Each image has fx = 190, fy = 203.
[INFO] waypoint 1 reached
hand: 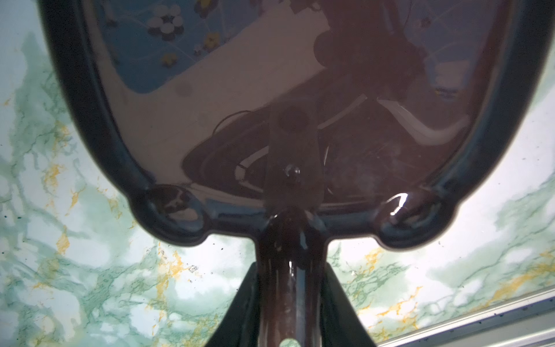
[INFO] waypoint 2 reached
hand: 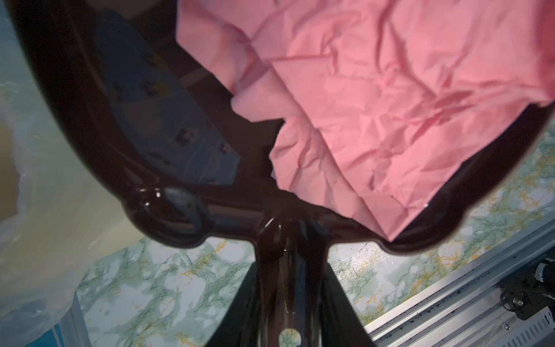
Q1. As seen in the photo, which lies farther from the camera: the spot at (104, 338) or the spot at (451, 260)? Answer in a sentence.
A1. From the camera's viewpoint, the farther of the spot at (104, 338) and the spot at (451, 260) is the spot at (451, 260).

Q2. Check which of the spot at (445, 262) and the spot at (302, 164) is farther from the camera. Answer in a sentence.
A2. Of the spot at (445, 262) and the spot at (302, 164), the more distant from the viewpoint is the spot at (445, 262).

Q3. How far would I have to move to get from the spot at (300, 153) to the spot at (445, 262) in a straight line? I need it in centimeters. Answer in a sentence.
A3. From the spot at (300, 153) to the spot at (445, 262) it is 49.9 cm.

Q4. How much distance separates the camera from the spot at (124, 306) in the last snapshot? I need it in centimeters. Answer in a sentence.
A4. The photo places the spot at (124, 306) in the last snapshot at a depth of 34.9 cm.

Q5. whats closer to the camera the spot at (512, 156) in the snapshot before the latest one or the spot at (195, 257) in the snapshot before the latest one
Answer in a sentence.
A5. The nearer to the camera, of the spot at (512, 156) in the snapshot before the latest one and the spot at (195, 257) in the snapshot before the latest one, is the spot at (512, 156) in the snapshot before the latest one.

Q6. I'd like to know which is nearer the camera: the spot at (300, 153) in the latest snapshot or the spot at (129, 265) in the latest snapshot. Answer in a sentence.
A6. Of the spot at (300, 153) in the latest snapshot and the spot at (129, 265) in the latest snapshot, the lower depth value goes to the spot at (300, 153) in the latest snapshot.

